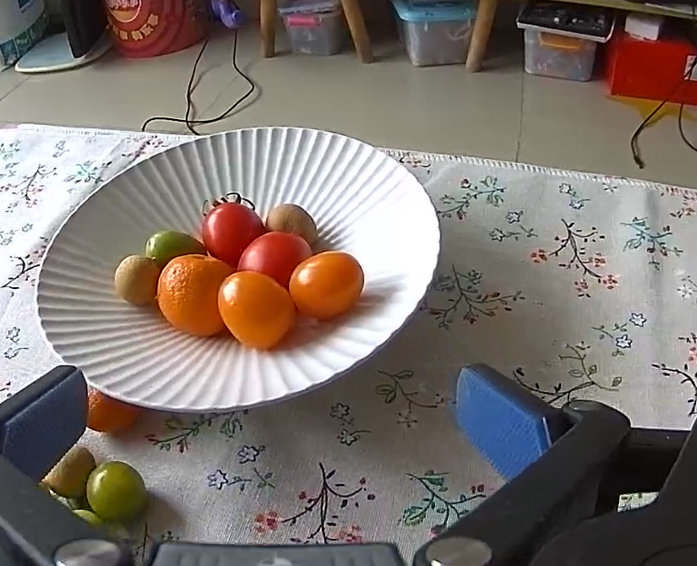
Estimate the distance between the camera and the point at (672, 356). A rough figure will do.
Answer: 0.30 m
Estimate the distance between the camera and the point at (681, 157). A rough figure will do.
Answer: 0.96 m
Estimate the distance between the camera and the point at (593, 437). A rough figure will do.
Answer: 0.09 m
Estimate the distance between the camera and the point at (479, 87). A rough figure will do.
Answer: 1.16 m
Estimate the distance between the camera and the point at (609, 436). A rough figure will do.
Answer: 0.09 m
